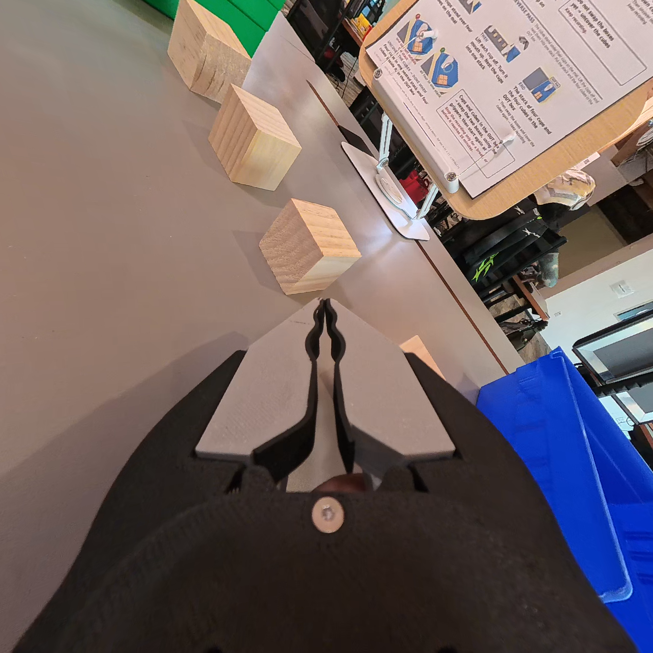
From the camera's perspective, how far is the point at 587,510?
14.5 centimetres

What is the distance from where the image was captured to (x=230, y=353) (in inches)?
6.39

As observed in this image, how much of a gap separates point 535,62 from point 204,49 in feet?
1.325

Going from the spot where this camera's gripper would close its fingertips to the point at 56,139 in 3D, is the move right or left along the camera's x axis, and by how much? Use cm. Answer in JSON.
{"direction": "left", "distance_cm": 15.4}

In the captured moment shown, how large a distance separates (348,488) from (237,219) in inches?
8.22

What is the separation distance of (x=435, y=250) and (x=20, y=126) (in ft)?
1.952

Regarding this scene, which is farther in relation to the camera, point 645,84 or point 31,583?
point 645,84

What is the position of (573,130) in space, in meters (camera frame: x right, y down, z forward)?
(0.313, -0.249, 0.347)

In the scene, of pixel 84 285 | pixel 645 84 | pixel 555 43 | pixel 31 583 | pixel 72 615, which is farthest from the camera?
pixel 555 43

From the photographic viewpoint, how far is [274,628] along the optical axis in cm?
3.8

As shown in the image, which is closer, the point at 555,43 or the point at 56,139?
the point at 56,139

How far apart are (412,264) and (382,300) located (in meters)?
0.165

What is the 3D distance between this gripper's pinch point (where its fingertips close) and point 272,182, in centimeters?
17.9

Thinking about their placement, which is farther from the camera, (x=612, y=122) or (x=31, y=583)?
(x=612, y=122)

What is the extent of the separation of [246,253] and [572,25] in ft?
1.647

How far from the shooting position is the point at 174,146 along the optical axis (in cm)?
21.8

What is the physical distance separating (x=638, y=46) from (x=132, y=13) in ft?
1.848

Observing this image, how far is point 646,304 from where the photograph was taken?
4.778m

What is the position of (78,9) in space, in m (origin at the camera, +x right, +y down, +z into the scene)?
(-0.202, -0.259, 0.223)

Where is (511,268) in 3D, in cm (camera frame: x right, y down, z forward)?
(113.6, -35.7, 168.7)

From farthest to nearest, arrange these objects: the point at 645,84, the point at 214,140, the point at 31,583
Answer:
the point at 645,84, the point at 214,140, the point at 31,583

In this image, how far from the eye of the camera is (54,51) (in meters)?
0.186

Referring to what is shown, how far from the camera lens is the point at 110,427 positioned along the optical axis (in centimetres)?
11.2

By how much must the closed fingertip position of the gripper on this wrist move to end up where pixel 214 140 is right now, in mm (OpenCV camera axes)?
(-99, -152, 92)

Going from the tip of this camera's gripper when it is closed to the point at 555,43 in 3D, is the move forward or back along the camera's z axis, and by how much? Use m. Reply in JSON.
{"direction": "forward", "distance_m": 0.193}

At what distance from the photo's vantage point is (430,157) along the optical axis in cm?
38.6

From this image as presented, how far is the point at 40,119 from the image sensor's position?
156 millimetres
